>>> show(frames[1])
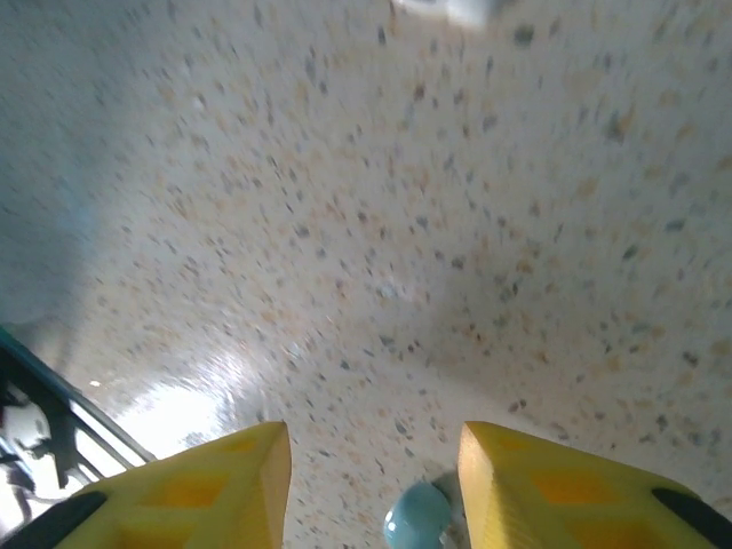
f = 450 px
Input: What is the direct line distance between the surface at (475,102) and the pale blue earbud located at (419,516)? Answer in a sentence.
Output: I'd say 100 mm.
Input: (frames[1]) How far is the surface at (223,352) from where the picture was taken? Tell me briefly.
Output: 159 mm or so.
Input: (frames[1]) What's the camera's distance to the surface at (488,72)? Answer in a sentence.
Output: The depth is 87 mm.
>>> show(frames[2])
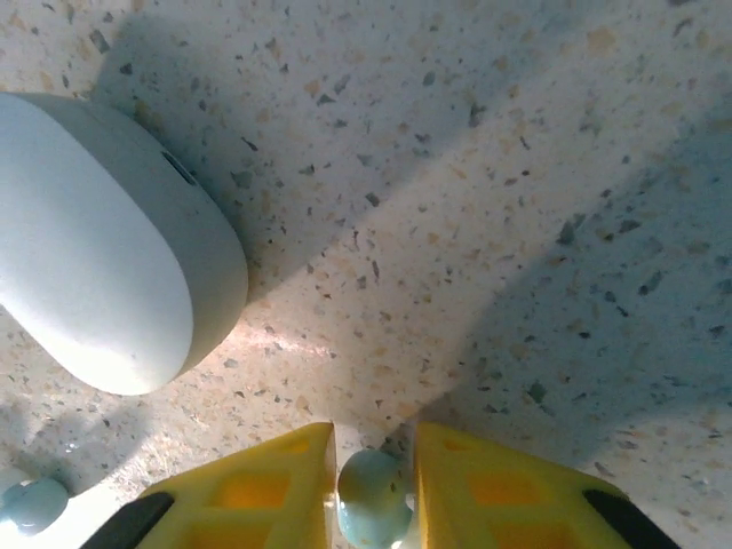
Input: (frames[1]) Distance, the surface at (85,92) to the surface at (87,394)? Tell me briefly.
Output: About 156 mm.
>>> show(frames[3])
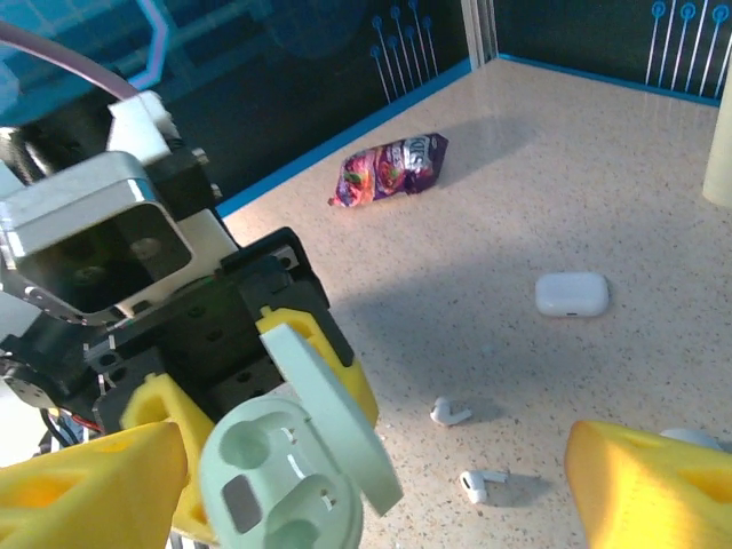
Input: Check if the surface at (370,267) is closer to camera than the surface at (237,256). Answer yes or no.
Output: No.
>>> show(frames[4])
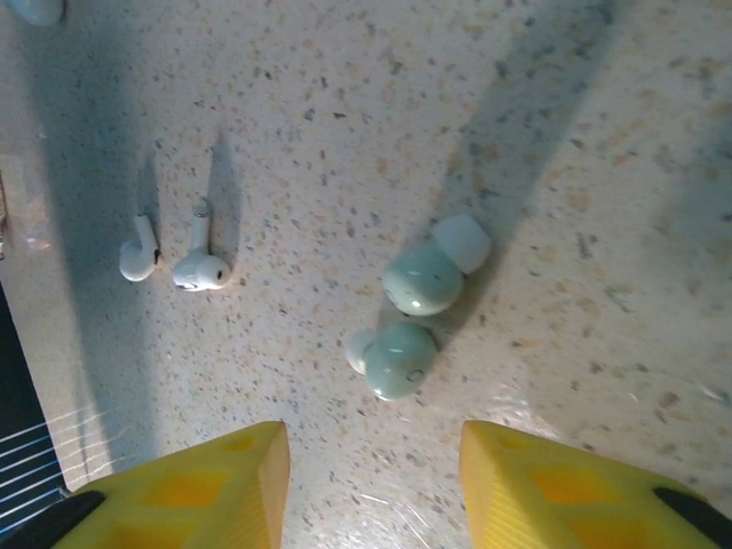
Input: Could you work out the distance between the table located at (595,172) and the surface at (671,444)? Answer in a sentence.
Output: The distance is about 51 mm.
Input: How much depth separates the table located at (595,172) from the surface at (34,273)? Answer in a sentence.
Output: It's 334 mm deeper.
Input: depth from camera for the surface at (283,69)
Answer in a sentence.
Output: The camera is 128 mm from the surface at (283,69).
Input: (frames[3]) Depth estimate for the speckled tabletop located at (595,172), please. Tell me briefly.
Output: 515 mm.
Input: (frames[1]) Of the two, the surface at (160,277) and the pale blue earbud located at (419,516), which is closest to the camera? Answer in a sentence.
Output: The closer one is the pale blue earbud located at (419,516).
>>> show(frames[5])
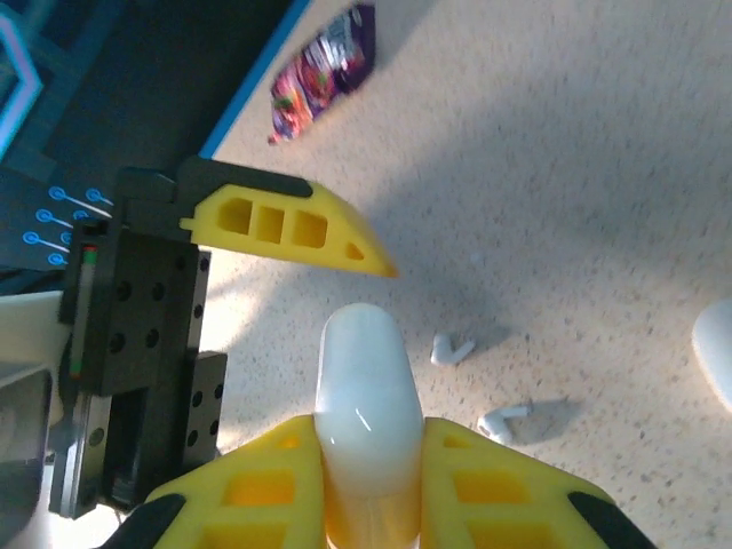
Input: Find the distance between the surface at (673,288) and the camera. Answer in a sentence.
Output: The surface at (673,288) sits about 250 mm away.
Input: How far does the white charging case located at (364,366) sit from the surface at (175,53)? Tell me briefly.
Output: 672 mm
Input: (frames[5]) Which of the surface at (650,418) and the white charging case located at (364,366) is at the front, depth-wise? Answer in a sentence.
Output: The white charging case located at (364,366) is in front.
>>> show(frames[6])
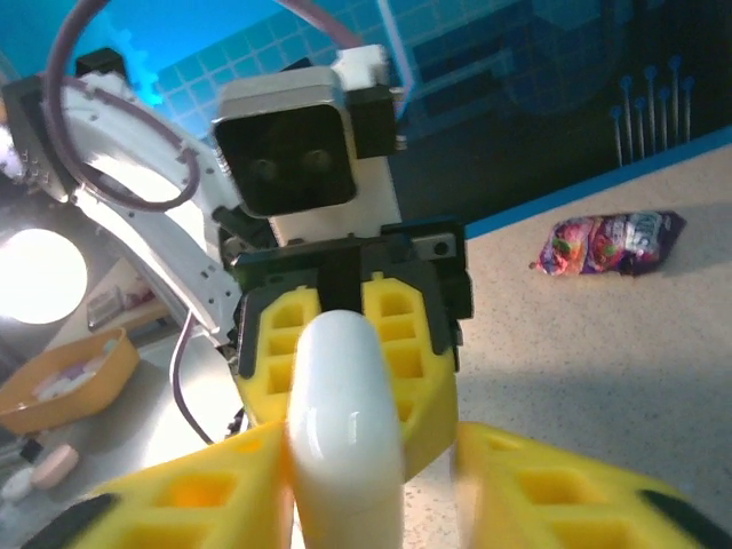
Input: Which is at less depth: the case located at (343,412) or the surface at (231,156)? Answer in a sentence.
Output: The case located at (343,412) is closer.
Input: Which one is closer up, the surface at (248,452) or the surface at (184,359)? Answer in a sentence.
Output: The surface at (248,452) sits closer.
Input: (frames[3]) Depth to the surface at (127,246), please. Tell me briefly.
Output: 133 mm.
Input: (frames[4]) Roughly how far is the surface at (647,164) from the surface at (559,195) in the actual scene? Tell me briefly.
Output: Best guess: 15 mm.
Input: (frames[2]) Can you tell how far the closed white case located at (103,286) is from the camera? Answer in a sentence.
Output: The camera is 74 mm from the closed white case located at (103,286).
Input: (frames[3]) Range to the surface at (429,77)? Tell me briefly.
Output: 833 mm.
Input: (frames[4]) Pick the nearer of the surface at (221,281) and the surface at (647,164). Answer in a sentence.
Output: The surface at (647,164) is closer.
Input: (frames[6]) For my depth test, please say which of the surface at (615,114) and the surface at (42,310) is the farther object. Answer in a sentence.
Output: The surface at (615,114) is farther.
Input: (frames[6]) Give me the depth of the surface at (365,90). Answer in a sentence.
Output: Its depth is about 148 mm.
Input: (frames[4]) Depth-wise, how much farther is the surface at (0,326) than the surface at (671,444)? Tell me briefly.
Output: 525 mm farther.
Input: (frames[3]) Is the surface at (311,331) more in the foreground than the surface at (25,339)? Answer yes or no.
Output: Yes.
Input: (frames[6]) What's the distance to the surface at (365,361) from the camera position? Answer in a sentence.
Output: I'd say 93 mm.
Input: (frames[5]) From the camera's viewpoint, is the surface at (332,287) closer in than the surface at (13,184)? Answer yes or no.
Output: Yes.
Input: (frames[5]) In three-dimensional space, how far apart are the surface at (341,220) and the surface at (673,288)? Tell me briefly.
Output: Somewhere around 212 mm.
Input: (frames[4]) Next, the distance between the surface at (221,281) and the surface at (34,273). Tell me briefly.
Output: ~353 mm
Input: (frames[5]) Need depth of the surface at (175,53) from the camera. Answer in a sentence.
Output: It's about 612 mm away.
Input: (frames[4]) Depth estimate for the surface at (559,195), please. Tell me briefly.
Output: Maybe 84 mm.
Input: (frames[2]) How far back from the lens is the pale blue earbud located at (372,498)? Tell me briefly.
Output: Depth: 90 mm.
